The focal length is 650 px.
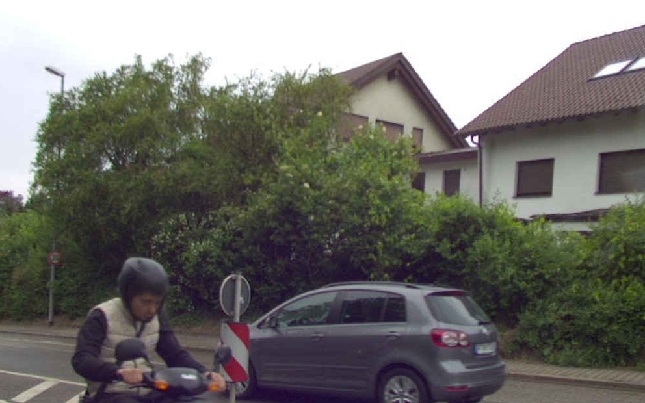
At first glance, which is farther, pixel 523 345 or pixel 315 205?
pixel 315 205

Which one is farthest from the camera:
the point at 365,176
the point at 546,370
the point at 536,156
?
the point at 536,156

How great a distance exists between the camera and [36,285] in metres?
26.9

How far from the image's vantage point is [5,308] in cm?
2867

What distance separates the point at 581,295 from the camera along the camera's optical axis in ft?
44.0

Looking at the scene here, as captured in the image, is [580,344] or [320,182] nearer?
[580,344]

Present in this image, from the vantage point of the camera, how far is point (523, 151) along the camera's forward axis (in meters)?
25.4

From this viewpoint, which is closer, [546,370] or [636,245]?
[546,370]

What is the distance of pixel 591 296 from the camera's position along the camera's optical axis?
524 inches

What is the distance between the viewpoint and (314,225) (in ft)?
55.9

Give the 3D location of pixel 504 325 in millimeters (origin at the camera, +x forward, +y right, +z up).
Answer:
(6803, 1890, -1260)

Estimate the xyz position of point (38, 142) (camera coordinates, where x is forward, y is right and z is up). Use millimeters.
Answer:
(24570, -10875, 2197)

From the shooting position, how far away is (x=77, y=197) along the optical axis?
22.5 m

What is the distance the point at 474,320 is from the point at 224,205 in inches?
563

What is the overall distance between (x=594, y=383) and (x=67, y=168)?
1914 cm

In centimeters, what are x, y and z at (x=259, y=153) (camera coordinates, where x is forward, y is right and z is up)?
(1946, -191, 136)

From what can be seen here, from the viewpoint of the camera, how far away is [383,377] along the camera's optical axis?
7357 millimetres

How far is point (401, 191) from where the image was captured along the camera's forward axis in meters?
16.8

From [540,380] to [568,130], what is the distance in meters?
19.0

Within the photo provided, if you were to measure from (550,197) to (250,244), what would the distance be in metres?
11.7

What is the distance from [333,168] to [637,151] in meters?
10.3

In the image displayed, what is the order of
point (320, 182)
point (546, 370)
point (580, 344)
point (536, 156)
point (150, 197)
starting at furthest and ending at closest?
1. point (536, 156)
2. point (150, 197)
3. point (320, 182)
4. point (580, 344)
5. point (546, 370)

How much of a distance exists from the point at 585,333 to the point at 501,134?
14.3 m
